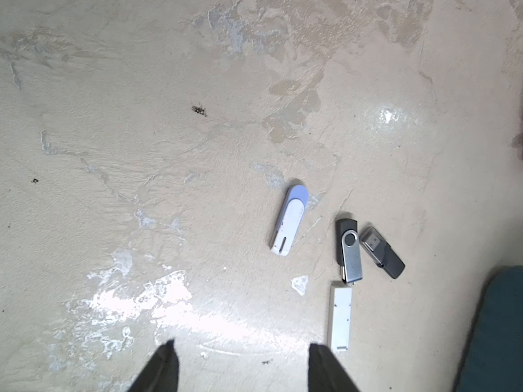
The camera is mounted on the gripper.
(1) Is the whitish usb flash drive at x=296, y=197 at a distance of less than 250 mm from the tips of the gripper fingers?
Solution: Yes
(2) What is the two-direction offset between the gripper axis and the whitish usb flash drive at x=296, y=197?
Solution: Right 40 mm; down 33 mm
